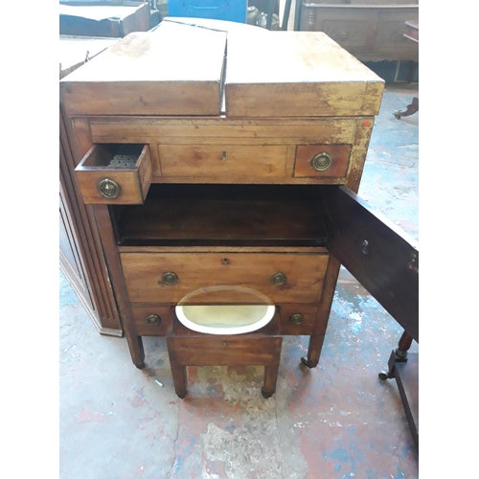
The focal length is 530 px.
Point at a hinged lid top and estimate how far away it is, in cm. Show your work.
Pixel: (201, 74)
Opposite edges: (63, 79), (382, 79)
Span in pixels = 382 - 63 = 319 px
Real span ~ 69.1 cm
Distance = focal length * real span / span in pixels = 530 * 69.1 / 319 = 114.8 cm
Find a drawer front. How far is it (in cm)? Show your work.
Pixel: (223, 278)
Opposite edges: (125, 276), (323, 278)
Span in pixels = sqrt((323 - 125)**2 + (278 - 276)**2) = 198 px
Real span ~ 51.4 cm
Distance = focal length * real span / span in pixels = 530 * 51.4 / 198 = 137.6 cm
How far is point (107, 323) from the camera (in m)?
1.708
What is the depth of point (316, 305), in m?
1.444
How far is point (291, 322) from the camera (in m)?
1.481
